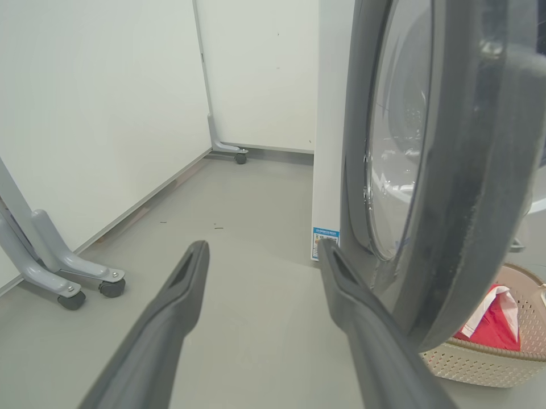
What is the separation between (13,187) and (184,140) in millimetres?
601

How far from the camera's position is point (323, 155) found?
56.9 cm

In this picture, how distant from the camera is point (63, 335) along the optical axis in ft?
1.76

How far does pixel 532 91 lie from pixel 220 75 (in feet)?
3.84

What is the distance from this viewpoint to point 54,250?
2.075 ft

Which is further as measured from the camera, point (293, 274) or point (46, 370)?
point (293, 274)

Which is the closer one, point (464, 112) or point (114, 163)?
point (464, 112)

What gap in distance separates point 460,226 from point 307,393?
20.03 inches

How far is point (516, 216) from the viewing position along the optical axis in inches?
3.56

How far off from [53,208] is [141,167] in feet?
0.99

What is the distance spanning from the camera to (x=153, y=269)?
0.69 meters

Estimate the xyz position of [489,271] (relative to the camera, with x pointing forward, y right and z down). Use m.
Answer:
(0.099, 0.076, 0.023)

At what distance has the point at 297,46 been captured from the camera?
95.5 centimetres

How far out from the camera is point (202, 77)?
3.546ft

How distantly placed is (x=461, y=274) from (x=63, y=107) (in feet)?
2.56

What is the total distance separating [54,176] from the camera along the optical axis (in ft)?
2.00

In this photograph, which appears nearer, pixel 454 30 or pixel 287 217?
pixel 454 30

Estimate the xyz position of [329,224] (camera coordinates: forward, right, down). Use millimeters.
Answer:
(661, 132, 48)

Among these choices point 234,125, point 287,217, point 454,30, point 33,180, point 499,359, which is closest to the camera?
point 454,30

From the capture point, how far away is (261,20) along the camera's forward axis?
0.94m

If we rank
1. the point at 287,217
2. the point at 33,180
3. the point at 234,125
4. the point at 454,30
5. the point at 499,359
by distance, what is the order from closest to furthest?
the point at 454,30 < the point at 499,359 < the point at 33,180 < the point at 287,217 < the point at 234,125

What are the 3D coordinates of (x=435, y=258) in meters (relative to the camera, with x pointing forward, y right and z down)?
(0.101, 0.057, 0.019)

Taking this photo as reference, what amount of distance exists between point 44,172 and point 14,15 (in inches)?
12.36
